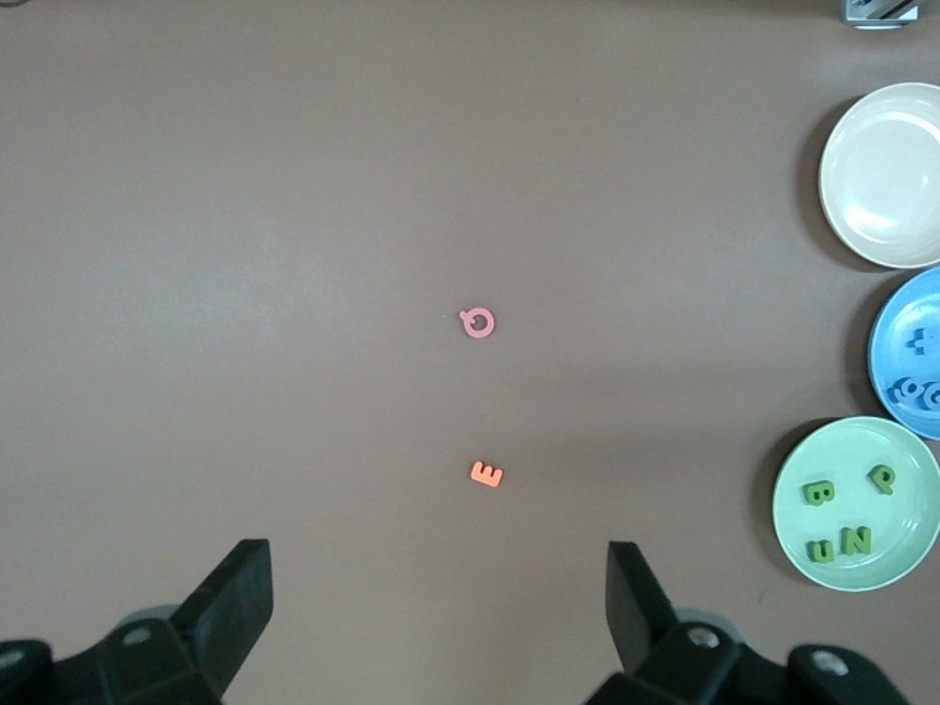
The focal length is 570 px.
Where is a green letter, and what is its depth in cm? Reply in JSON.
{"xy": [817, 492], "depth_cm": 64.4}
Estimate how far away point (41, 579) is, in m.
0.61
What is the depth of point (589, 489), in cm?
64.1
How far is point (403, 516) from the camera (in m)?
0.63
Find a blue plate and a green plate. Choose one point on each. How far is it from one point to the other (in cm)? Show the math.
Blue plate: pixel (905, 334), depth ≈ 64.2 cm
Green plate: pixel (857, 492), depth ≈ 65.2 cm
Difference across the image ≈ 18.9 cm
Depth difference = 65.2 - 64.2 = 1.0 cm
Straight-line distance = √(difference across the image² + depth difference²) = √(18.9² + 1.0²) = 18.9 cm
